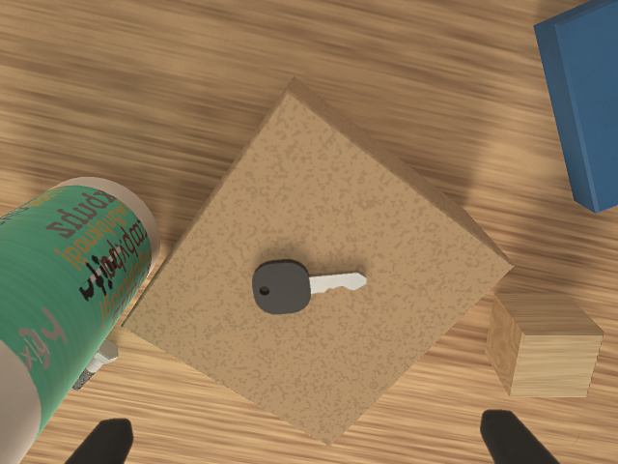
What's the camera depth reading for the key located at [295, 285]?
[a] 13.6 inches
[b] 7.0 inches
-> [b] 7.0 inches
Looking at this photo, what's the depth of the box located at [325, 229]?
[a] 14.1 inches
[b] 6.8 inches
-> [b] 6.8 inches
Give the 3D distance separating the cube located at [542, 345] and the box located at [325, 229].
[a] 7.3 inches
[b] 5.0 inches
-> [b] 5.0 inches
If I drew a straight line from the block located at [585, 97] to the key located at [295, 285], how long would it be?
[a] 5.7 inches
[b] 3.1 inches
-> [a] 5.7 inches
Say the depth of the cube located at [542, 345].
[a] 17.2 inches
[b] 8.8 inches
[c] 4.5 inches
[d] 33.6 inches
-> [b] 8.8 inches
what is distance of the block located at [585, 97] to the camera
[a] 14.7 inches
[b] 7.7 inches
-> [b] 7.7 inches
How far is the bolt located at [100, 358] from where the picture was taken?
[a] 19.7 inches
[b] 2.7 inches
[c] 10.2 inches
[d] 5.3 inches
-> [c] 10.2 inches
